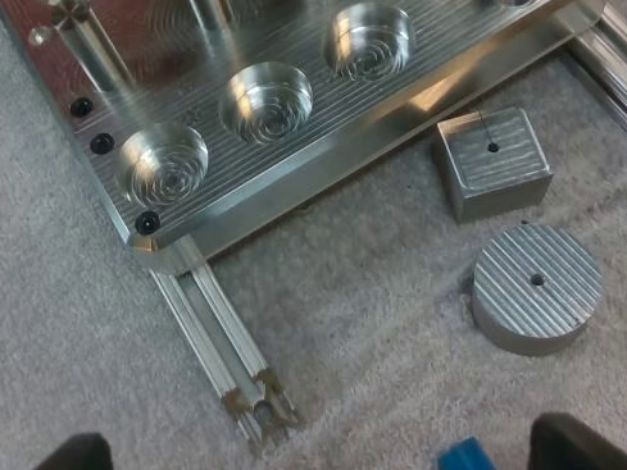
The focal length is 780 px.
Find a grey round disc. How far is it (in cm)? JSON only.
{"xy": [537, 282], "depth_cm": 31.8}
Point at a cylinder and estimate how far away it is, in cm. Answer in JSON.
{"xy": [81, 32], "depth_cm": 31.7}
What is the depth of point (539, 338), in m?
0.31
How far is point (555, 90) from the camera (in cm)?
38.2
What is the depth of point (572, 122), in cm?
37.4
